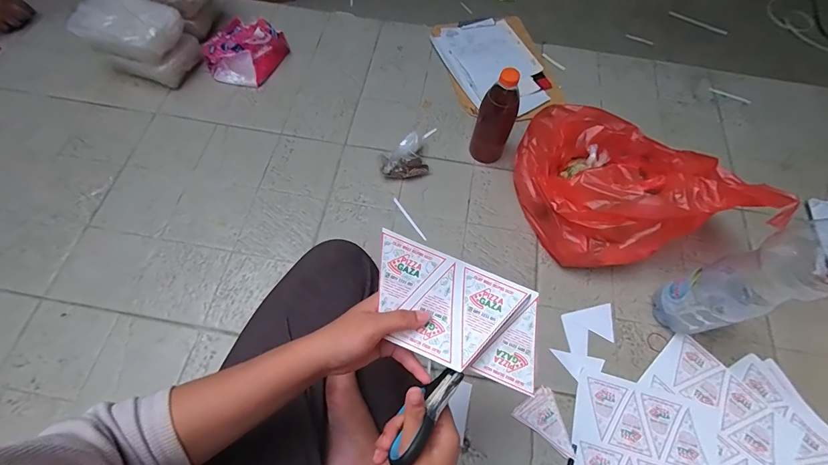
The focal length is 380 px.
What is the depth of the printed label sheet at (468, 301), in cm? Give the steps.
Edge pixels: (383, 228), (532, 392)
Real span ≈ 20.0 cm
Apparent span = √((532 − 383)² + (392 − 228)²) = 222 px
Depth = focal length × real span / apparent span = 380 × 20.0 / 222 = 34.2 cm
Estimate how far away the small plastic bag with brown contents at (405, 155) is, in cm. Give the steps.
Edge pixels: (411, 131), (411, 178)
Real span ≈ 9.1 cm
Apparent span = 178 − 131 = 47 px
Depth = focal length × real span / apparent span = 380 × 9.1 / 47 = 73.6 cm
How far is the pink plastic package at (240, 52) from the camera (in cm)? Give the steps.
Edge pixels: (201, 51), (290, 51)
Real span ≈ 19.4 cm
Apparent span = 290 − 201 = 89 px
Depth = focal length × real span / apparent span = 380 × 19.4 / 89 = 82.8 cm
